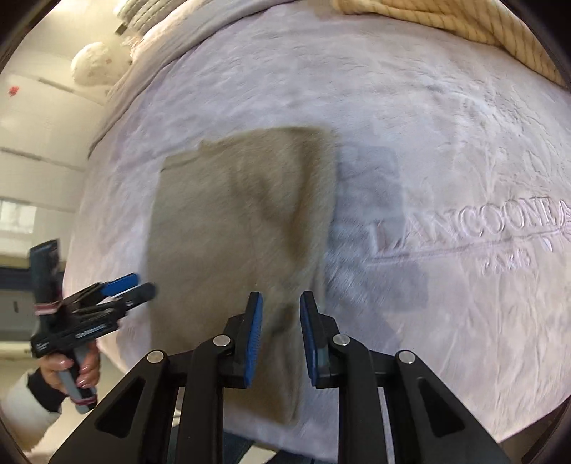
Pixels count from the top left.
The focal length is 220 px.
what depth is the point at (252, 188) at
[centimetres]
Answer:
The point at (252, 188) sits about 18.2 cm away.
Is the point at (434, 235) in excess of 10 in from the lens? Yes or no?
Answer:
no
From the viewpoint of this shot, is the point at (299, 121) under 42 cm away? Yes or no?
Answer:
yes
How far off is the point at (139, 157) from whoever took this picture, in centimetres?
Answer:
Approximately 32.8 cm.
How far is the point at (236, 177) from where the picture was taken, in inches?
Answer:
Looks like 7.6 in.
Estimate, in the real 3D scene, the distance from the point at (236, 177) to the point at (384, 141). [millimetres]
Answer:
About 133 mm.
